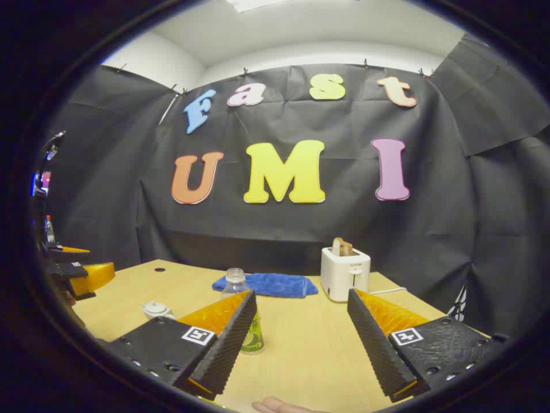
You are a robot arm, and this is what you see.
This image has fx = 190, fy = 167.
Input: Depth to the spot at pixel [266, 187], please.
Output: Around 82.5 cm
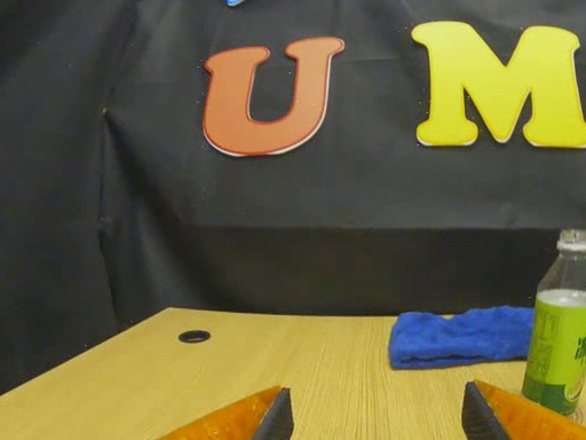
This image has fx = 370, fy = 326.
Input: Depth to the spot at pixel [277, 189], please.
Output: Around 68.5 cm
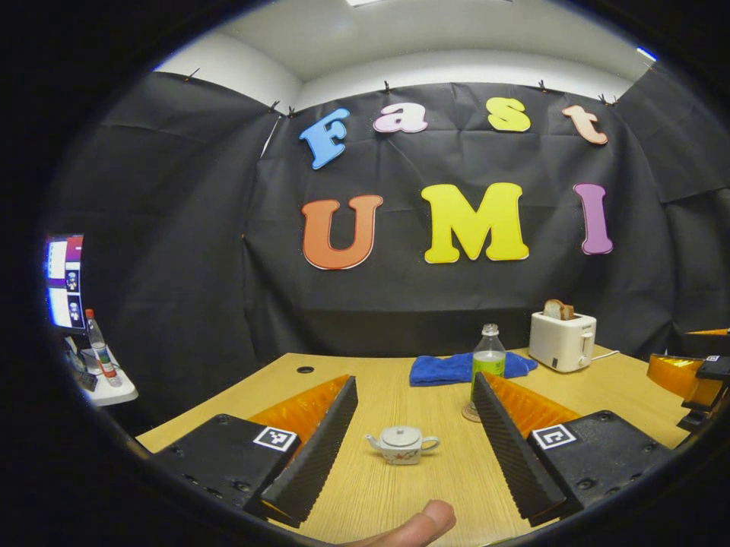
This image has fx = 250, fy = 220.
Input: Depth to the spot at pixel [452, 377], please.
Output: Around 51.1 cm
